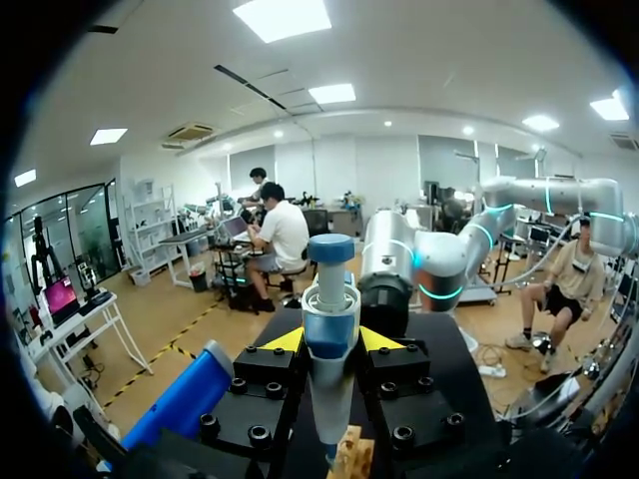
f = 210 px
distance camera the point at 211,313
Give it in centimetres. A rough figure will do. Don't use digits. two hundred seven centimetres
I want to know how far the point at 159,174 is from the camera. Give it in centimetres. A rough figure will do. Don't use digits. three hundred forty-three centimetres
How far into the scene is the point at 242,186, counting from the camera? Give it in centimetres. A rough figure will do. Don't use digits. five hundred fifty-seven centimetres
